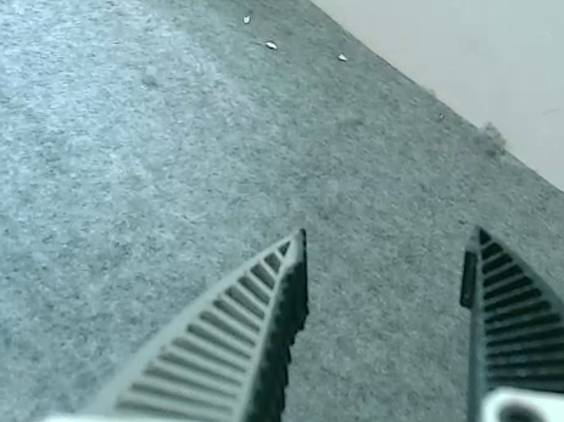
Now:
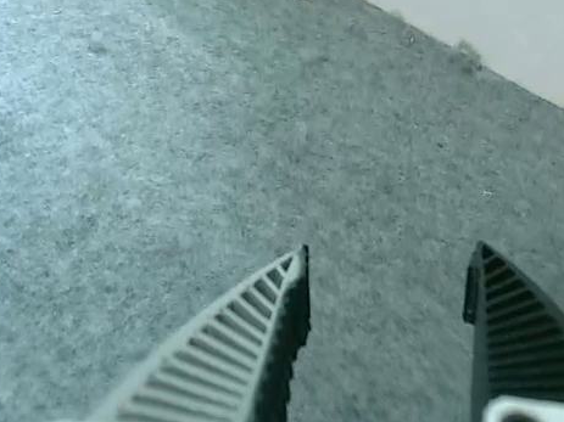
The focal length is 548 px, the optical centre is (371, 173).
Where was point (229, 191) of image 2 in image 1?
[259, 238]
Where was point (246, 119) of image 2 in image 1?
[281, 170]
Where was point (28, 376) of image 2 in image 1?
[47, 398]
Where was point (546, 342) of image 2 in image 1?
on the gripper
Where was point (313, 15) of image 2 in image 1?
[352, 79]
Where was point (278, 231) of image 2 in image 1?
hidden
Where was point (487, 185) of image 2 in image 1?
hidden
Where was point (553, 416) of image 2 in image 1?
on the gripper
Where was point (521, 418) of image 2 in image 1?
on the gripper
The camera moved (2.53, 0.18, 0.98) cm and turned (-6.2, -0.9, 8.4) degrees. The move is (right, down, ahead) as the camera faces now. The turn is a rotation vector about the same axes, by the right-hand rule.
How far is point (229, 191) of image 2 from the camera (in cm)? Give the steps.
Same point in image 1: (259, 238)
Lens distortion: small
With the camera's turn undone = (259, 238) rotated by (6.2, 0.9, -8.4) degrees = (275, 193)
Parallax in x = 275 - 229 = 46 px
Pixels from centre = 275 - 371 = -96 px
Depth = (focal length * move right - pixels from centre * move ahead) / parallax = (548 * 2.53 - (-96) * 0.98) / 46 = (1386.44 - (-94.08)) / 46 = 1480.52 / 46 = 32.2 cm
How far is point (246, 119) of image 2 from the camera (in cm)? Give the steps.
Same point in image 1: (281, 170)
Lens distortion: small
With the camera's turn undone = (281, 170) rotated by (6.2, 0.9, -8.4) degrees = (286, 123)
Parallax in x = 286 - 246 = 40 px
Pixels from centre = 286 - 371 = -85 px
Depth = (focal length * move right - pixels from centre * move ahead) / parallax = (548 * 2.53 - (-85) * 0.98) / 40 = (1386.44 - (-83.3)) / 40 = 1469.74 / 40 = 36.7 cm
